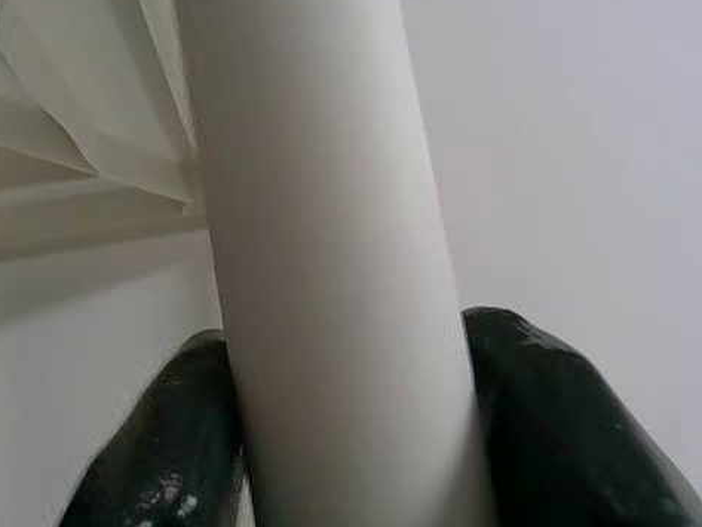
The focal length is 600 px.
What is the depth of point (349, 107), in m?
0.07
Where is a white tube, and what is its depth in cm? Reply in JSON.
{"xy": [339, 296], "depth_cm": 7.1}
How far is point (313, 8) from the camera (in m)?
0.07
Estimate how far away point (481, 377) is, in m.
0.07
